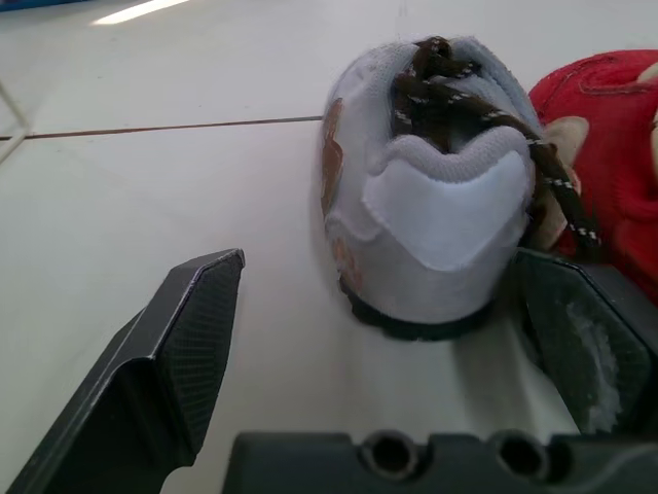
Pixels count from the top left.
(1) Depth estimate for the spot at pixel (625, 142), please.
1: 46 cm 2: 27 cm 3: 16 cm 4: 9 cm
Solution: 4
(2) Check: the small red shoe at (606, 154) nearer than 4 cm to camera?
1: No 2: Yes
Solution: 1
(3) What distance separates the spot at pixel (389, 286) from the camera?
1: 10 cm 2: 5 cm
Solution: 1
